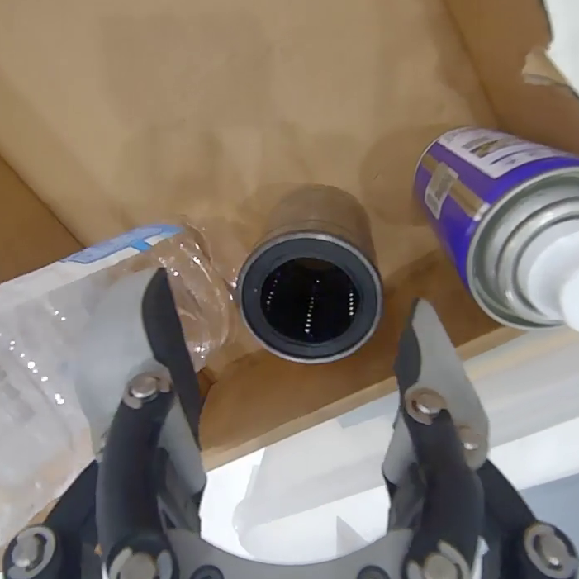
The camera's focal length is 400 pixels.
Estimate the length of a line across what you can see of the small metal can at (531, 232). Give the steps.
Real size ≈ 4.4 cm
Endpoints: (503, 323), (558, 149)
Apparent size = √((558 − 503)² + (323 − 149)²) = 182 px
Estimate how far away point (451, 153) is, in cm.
13.5
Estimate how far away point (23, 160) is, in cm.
18.9
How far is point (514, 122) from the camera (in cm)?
14.5
